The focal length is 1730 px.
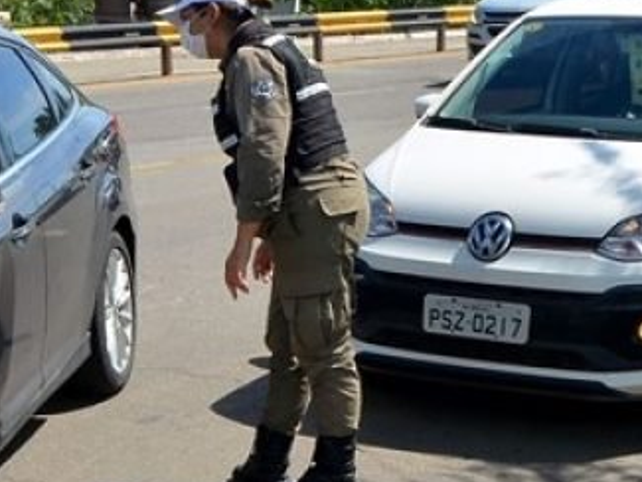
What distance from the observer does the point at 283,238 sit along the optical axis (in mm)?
5533

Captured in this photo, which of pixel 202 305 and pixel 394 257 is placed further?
pixel 202 305

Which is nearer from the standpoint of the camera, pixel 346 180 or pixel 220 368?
pixel 346 180

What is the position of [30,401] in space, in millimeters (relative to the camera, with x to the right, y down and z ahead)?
(-964, 536, 5828)

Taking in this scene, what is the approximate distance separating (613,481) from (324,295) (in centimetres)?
127

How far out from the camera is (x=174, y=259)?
10136 mm

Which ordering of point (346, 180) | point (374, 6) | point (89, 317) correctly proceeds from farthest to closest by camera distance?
point (374, 6) > point (89, 317) > point (346, 180)

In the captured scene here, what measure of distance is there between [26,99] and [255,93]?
141 centimetres

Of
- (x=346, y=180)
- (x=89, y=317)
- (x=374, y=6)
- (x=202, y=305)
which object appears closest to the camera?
(x=346, y=180)

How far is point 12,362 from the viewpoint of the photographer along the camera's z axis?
18.3 ft

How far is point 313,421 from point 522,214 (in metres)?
1.19

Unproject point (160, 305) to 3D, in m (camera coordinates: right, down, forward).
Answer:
(-0.82, 0.33, 8.92)

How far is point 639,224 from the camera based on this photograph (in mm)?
6279

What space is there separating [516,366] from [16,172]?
6.31 ft

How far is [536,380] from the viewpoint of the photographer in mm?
6300

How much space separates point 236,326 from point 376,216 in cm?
185

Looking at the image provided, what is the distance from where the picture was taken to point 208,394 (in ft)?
23.5

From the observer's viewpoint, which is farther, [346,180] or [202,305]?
[202,305]

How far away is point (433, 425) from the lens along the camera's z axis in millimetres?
6665

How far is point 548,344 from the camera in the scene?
20.5 feet

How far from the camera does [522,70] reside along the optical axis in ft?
24.8

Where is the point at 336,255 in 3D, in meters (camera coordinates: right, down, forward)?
(0.05, 0.05, 5.56)

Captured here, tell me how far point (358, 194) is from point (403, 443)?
124 cm
